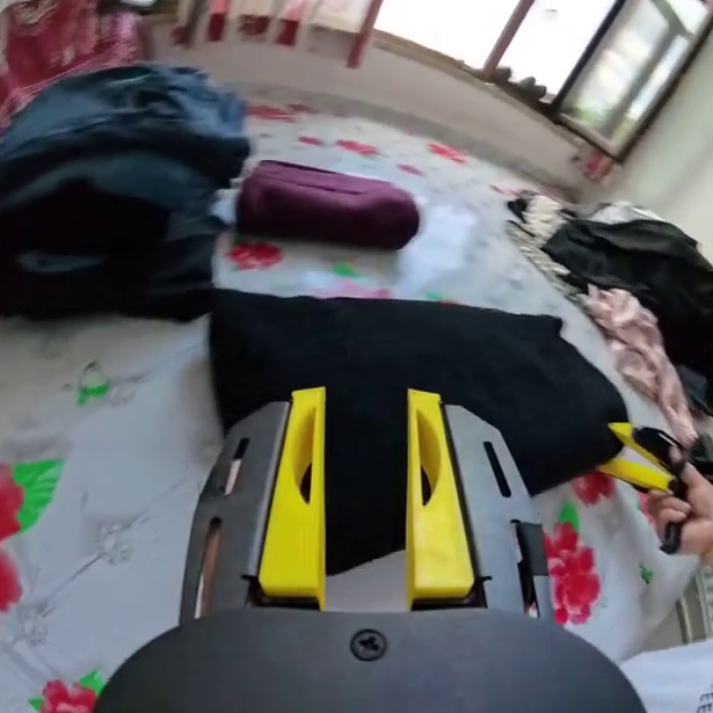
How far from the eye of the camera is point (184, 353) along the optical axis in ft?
1.155

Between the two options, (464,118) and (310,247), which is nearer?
(310,247)

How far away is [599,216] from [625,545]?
1.040 meters

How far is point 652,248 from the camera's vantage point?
69.9cm

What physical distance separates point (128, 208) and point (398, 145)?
119.7cm

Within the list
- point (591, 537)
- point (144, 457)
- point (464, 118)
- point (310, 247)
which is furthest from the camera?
point (464, 118)

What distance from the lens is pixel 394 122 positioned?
149.8 cm

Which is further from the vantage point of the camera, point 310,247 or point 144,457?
point 310,247

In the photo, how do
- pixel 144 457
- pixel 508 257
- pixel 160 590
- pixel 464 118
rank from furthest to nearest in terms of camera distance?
1. pixel 464 118
2. pixel 508 257
3. pixel 144 457
4. pixel 160 590

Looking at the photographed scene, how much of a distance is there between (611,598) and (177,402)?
23.93 inches

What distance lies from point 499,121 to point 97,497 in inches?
94.60

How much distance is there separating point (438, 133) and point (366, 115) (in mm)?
484

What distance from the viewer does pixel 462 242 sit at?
742 millimetres

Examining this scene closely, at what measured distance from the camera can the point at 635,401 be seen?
582 mm

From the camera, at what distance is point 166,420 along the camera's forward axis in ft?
0.977

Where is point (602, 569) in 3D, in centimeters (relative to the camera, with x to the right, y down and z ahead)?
(33.9, 28.7, 30.3)

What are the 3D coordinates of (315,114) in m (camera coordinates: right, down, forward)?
(-0.186, -1.050, 1.199)

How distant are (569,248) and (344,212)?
742mm

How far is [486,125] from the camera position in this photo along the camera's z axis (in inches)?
64.72

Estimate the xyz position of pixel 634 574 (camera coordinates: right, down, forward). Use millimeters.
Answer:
(423, 321, 304)

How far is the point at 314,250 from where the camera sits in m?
0.541

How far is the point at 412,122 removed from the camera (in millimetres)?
1573

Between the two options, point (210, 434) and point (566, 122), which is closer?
point (210, 434)
